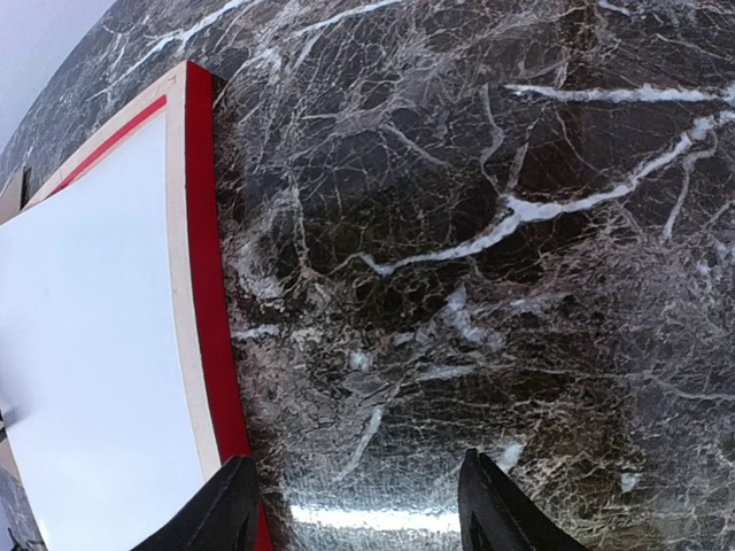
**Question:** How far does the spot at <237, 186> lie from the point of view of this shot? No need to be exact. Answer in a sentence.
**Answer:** The spot at <237, 186> appears at a camera distance of 178 millimetres.

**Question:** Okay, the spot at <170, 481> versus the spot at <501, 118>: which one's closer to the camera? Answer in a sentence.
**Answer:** Of the spot at <170, 481> and the spot at <501, 118>, the camera is closer to the spot at <501, 118>.

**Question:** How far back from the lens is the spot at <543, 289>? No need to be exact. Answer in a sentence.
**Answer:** Looking through the camera, the spot at <543, 289> is about 120 millimetres away.

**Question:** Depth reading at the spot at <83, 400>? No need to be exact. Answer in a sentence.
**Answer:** The spot at <83, 400> sits 237 millimetres from the camera.

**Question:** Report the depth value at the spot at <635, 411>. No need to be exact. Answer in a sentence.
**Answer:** Looking through the camera, the spot at <635, 411> is about 103 millimetres away.

